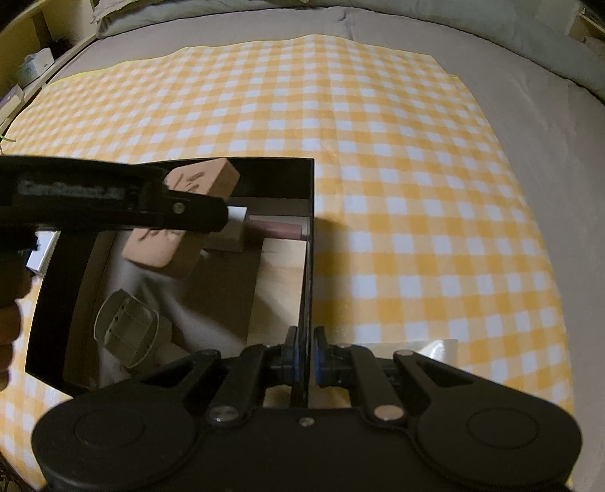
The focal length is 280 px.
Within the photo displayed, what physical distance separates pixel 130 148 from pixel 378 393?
394 mm

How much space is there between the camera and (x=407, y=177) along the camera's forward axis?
27.6 cm

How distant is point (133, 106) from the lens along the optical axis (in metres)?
0.347

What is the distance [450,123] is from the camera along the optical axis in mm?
331

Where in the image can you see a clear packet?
(435, 352)

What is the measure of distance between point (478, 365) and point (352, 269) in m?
0.138

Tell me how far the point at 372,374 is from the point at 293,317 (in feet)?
0.390

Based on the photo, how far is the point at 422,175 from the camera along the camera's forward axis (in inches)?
10.95

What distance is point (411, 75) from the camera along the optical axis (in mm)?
385

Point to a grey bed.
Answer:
(548, 133)

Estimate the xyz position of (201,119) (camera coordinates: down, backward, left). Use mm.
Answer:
(-189, -319, 141)

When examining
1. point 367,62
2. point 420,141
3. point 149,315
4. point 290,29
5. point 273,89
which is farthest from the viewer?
point 290,29

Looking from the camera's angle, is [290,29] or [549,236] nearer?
[549,236]

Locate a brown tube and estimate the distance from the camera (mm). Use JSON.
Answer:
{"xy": [278, 229], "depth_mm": 221}

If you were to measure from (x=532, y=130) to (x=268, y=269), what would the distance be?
0.532m

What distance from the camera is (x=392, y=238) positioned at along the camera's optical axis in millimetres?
243

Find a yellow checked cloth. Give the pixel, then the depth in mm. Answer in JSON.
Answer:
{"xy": [378, 151], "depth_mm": 290}

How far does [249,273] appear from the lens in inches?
8.84

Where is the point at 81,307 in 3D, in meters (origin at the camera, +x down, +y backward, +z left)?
(0.039, -0.187, 0.200)

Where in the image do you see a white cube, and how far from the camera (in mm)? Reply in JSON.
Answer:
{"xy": [236, 227], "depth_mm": 218}

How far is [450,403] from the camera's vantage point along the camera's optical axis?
5.5 centimetres

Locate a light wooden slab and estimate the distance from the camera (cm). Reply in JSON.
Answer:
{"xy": [282, 280], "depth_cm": 20.3}

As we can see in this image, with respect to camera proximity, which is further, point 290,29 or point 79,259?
point 290,29
